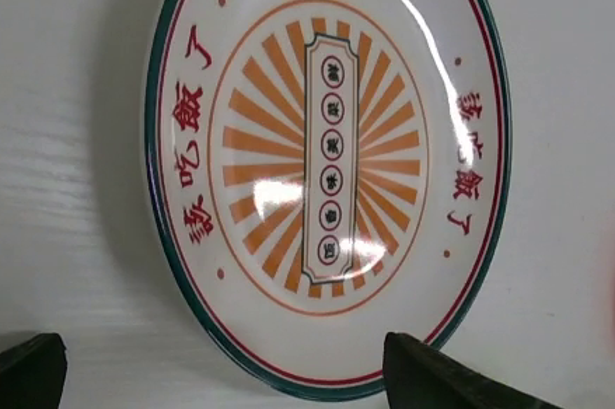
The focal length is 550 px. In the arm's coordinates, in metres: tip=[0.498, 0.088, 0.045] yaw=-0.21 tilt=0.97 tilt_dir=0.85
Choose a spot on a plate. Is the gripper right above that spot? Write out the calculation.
Plate: at (328, 105)
Going straight down, the gripper lands at: (171, 330)
Gap right in the picture ≈ 0.063 m
Gap up in the picture ≈ 0.076 m
Picture right, in the arm's axes = (cos(yaw), sin(yaw)) = (cos(-0.21), sin(-0.21)) = (0.978, -0.208)
Picture up, in the arm's axes = (-sin(yaw), cos(yaw)) = (0.208, 0.978)
Move = gap right * picture right + gap up * picture up = 0.063 * (0.978, -0.208) + 0.076 * (0.208, 0.978) = (0.077, 0.061) m
Goal = tip + move = (0.498, 0.088) + (0.077, 0.061) = (0.575, 0.149) m
Length of the move = sqrt(0.077^2 + 0.061^2) = 0.098 m
Lined up (within 0.02 m)? 0.098 >= 0.02, so no
